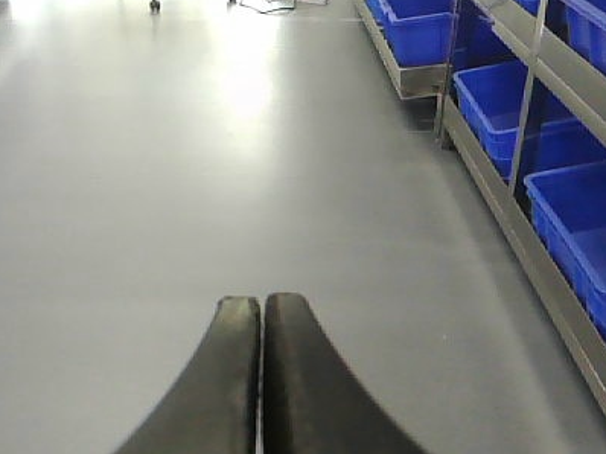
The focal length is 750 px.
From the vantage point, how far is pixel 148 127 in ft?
8.32

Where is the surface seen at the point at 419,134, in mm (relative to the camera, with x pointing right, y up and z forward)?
(385, 306, 2504)

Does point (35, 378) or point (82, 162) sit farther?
point (82, 162)

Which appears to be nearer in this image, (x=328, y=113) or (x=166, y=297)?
(x=166, y=297)

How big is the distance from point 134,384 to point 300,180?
92.4 cm

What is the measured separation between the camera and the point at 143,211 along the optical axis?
2.05m

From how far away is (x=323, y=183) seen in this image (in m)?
2.20

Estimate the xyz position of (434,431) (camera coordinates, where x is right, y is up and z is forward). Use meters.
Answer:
(0.231, -0.361, 1.395)

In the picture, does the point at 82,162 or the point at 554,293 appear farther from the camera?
the point at 82,162

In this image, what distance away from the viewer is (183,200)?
6.914 feet

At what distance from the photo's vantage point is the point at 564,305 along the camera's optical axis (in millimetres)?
1496

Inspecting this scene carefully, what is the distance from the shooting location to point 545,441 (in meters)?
1.38

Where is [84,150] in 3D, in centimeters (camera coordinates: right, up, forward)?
(-70.1, 24.6, 237.3)

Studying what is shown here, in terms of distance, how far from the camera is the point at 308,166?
229.4 centimetres

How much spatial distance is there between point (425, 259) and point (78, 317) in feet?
2.71

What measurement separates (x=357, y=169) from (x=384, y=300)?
649 millimetres

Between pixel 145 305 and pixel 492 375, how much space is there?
744mm

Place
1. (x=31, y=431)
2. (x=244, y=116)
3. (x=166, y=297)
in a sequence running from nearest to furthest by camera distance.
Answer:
(x=31, y=431) < (x=166, y=297) < (x=244, y=116)

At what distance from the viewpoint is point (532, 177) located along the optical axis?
1635 millimetres

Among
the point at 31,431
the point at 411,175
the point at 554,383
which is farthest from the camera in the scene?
the point at 411,175

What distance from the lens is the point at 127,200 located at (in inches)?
82.64

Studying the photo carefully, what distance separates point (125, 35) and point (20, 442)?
8.125 feet

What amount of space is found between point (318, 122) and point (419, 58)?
0.40 meters
